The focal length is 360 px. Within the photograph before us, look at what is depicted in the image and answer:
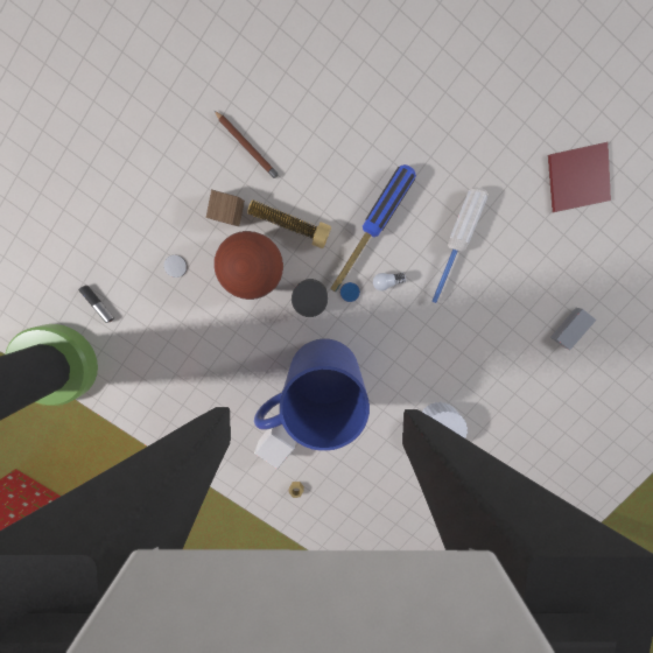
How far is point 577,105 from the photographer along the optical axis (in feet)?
1.184

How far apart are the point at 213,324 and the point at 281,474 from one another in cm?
19.7

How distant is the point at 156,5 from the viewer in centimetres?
34.3

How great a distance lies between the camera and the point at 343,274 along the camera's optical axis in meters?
0.379

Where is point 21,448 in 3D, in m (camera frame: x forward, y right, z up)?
(1.426, -1.198, -0.479)

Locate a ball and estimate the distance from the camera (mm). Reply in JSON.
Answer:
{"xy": [248, 265], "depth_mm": 325}

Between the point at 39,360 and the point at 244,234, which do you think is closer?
the point at 244,234

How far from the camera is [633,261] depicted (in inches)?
15.41

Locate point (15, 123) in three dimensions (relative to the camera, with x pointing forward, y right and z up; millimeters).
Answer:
(362, -310, 203)

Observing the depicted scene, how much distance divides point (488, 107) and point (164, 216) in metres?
0.346

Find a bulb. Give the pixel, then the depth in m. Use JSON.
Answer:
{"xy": [387, 280], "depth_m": 0.377}

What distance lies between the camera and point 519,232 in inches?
15.15

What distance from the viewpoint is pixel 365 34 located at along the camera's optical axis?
1.142 ft

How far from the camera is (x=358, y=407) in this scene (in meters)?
0.355

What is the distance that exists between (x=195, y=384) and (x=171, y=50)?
1.112ft

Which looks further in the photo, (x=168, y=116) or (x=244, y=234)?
(x=168, y=116)

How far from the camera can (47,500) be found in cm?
141.5

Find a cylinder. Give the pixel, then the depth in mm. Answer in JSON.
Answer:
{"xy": [309, 297], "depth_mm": 366}

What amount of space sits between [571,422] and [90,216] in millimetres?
586

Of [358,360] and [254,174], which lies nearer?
[254,174]

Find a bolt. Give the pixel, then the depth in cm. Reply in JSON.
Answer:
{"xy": [290, 223], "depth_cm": 36.4}

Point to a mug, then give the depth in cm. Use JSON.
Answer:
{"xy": [320, 398], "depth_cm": 41.6}

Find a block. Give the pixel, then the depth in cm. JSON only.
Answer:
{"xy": [275, 446], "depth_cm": 39.7}
